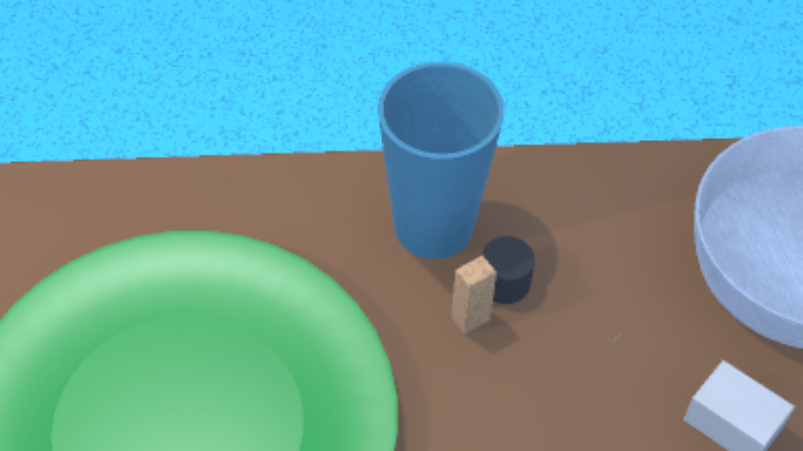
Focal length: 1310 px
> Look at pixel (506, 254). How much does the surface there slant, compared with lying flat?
approx. 0°
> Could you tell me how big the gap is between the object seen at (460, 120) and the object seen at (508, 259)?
approx. 0.6 in
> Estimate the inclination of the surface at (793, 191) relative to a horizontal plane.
approx. 0°
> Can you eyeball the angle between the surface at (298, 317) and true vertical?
approx. 77°
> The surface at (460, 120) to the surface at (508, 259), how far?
approx. 3.2 in
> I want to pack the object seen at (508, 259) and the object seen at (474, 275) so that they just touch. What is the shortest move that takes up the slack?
approx. 0.3 in
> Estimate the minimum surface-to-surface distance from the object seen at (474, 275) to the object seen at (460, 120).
approx. 1.2 in
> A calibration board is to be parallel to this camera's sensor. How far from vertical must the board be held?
approx. 55°
